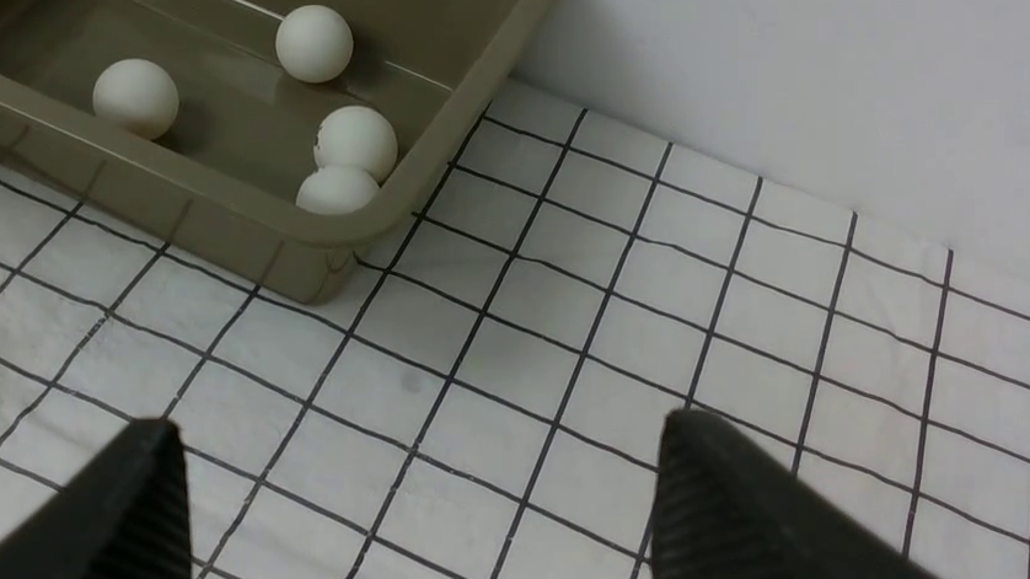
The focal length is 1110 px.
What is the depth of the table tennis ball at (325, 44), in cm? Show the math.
Actual span ≈ 4.0 cm
Edges: (275, 44), (353, 44)
Span in pixels = 353 − 275 = 78 px
Depth = focal length × actual span ÷ span in pixels = 1110 × 4.0 ÷ 78 = 56.9 cm
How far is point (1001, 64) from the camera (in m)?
0.480
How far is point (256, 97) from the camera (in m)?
0.577
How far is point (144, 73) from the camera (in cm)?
53.7
